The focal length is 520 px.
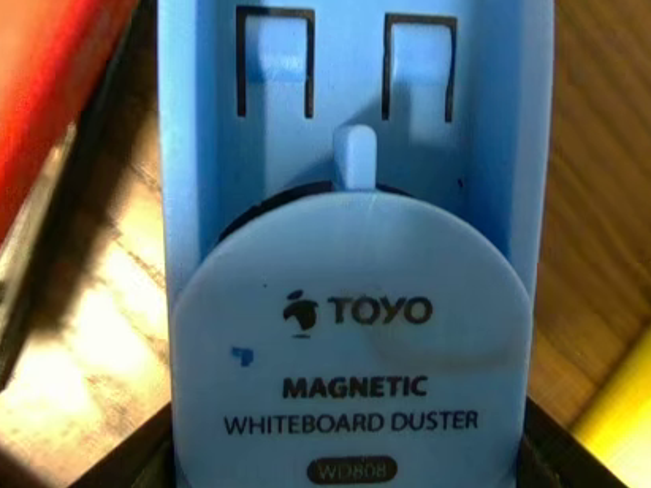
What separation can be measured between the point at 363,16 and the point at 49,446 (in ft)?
0.364

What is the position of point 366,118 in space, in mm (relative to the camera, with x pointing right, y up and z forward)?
(6, 19, 78)

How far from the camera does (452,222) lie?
0.065 metres

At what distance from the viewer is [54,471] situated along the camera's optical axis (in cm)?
11.7

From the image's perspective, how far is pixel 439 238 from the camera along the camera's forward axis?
6.5 centimetres

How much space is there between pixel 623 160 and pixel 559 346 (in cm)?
4.2

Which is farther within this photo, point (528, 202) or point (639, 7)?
point (639, 7)

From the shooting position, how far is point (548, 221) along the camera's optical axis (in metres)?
0.108

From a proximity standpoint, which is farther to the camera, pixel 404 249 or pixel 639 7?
pixel 639 7

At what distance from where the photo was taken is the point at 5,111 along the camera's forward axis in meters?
0.069

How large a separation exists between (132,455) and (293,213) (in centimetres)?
4.0

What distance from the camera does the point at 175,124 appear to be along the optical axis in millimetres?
64

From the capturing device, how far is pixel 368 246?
0.213 ft

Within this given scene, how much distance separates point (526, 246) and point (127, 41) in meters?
0.080

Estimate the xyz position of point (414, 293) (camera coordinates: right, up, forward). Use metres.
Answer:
(0.012, -0.006, 0.066)

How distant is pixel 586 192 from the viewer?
0.107m

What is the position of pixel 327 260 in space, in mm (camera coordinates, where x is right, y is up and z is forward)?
(0, -2, 65)

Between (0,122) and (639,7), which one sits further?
(639,7)

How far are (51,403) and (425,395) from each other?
8.7 centimetres

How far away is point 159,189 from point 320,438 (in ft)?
0.198

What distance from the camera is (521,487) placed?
66 mm
